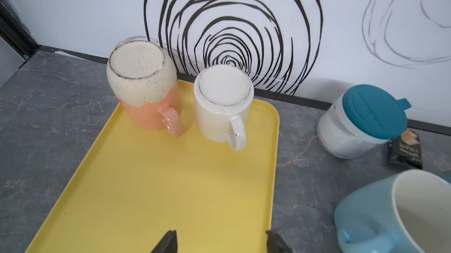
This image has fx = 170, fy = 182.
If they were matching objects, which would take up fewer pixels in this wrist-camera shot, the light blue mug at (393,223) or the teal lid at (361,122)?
the teal lid

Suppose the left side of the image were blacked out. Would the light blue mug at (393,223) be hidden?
no

